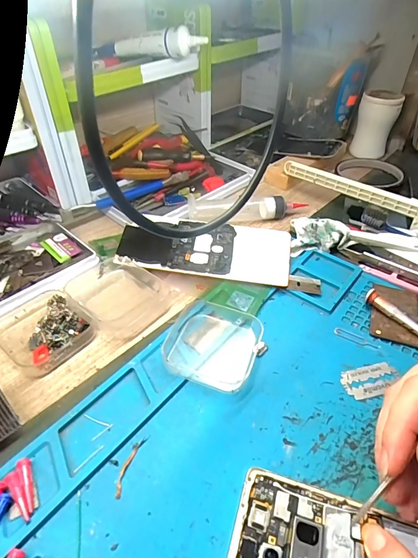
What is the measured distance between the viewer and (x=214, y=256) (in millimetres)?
330

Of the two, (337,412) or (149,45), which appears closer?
(337,412)

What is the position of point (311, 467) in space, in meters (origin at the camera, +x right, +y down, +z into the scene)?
(0.059, 0.108, 0.206)

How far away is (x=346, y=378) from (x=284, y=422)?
5.8 cm

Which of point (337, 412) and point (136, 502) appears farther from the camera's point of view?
point (337, 412)

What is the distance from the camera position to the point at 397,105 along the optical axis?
1.504ft

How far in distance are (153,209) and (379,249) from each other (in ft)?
0.799

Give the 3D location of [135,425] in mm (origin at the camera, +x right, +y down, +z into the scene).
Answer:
(-46, 90, 221)

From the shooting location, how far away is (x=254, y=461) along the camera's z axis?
208 mm

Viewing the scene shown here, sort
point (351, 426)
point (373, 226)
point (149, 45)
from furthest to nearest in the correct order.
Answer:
point (149, 45), point (373, 226), point (351, 426)

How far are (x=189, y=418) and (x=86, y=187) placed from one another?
0.931 feet

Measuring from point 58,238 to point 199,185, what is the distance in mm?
185

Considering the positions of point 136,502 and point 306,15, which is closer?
point 136,502

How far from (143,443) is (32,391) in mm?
89

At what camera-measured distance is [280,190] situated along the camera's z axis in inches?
17.86

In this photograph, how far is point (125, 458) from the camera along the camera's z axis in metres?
0.207

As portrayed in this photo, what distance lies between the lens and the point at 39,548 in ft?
0.576

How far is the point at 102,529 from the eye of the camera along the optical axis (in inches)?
7.17

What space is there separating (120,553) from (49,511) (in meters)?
0.043

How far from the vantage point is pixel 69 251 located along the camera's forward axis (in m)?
0.346

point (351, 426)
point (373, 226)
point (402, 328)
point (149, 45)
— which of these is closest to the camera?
point (351, 426)

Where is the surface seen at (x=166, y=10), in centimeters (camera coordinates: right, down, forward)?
(-5.1, -32.3, 43.1)

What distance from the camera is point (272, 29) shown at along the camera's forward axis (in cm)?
55.4
